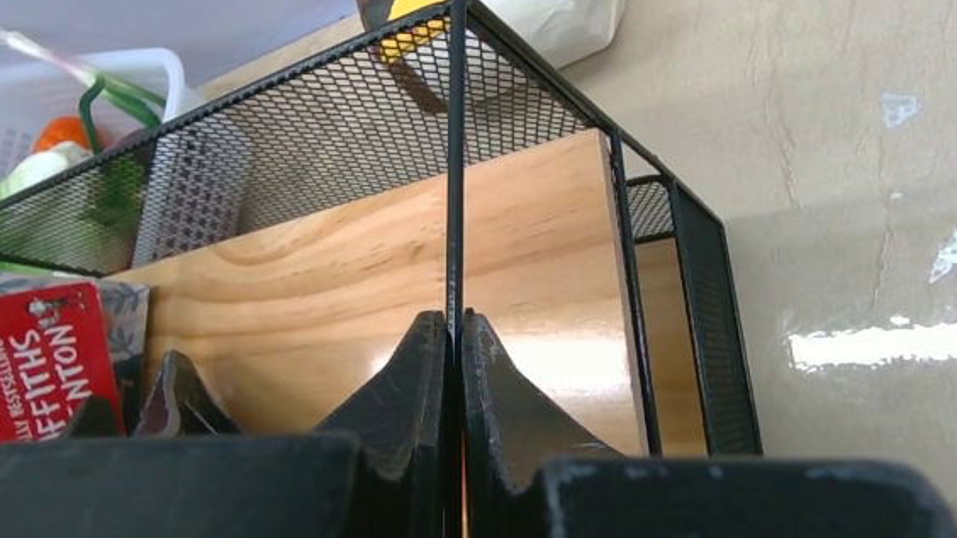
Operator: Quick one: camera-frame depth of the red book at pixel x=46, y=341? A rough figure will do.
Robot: Around 27cm.
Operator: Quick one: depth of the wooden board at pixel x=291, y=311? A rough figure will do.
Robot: Around 27cm.
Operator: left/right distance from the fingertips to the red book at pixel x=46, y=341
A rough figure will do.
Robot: For the red book at pixel x=46, y=341: 17cm to the left.
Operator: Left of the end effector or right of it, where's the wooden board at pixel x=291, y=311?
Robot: Left, I think.
